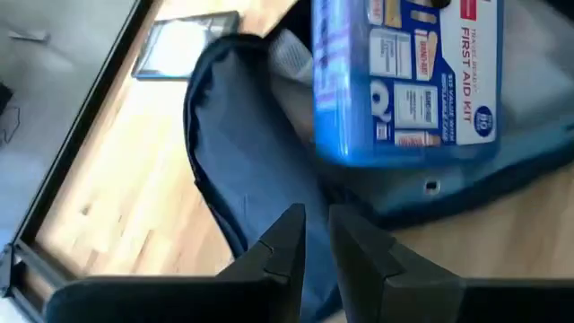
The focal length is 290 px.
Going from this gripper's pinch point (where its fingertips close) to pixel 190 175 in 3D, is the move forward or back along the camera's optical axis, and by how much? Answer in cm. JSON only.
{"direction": "forward", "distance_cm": 28.2}

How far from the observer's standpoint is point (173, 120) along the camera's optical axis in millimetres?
434

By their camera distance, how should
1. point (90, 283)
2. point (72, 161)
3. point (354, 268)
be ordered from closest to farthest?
point (90, 283) → point (354, 268) → point (72, 161)

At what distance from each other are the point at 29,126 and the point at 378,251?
2.901m

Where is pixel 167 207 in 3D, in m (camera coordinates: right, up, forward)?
(-0.166, -0.058, 0.392)

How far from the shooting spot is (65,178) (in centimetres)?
49.6

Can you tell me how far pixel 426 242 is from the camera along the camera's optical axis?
267mm

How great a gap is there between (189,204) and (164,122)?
14.3cm

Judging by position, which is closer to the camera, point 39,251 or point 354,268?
point 354,268

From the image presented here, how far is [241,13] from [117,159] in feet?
0.982

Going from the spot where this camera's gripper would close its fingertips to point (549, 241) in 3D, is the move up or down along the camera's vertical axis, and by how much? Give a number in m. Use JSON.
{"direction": "down", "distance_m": 0.043}

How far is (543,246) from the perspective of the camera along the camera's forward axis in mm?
234

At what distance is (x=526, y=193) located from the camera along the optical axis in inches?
9.73

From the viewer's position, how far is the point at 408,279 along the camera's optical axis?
55 millimetres

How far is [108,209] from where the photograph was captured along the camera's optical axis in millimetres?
434

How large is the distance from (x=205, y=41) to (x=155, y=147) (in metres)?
0.182

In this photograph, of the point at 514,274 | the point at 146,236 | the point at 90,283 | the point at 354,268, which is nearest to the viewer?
the point at 90,283

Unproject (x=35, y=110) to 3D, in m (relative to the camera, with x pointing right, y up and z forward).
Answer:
(-1.938, 0.411, 2.191)

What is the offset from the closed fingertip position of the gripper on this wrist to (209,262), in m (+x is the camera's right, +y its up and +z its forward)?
(-0.106, -0.098, 0.236)

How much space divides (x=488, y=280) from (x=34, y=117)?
2914 mm

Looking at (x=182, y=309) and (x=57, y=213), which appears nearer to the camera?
(x=182, y=309)

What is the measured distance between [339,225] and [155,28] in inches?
22.09

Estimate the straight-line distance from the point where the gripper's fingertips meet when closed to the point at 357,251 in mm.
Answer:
38

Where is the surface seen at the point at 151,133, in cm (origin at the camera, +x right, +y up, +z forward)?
(-21.3, 4.8, 44.5)

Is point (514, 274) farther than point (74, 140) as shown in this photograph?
No

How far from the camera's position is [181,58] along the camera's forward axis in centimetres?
46.5

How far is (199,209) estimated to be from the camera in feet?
1.220
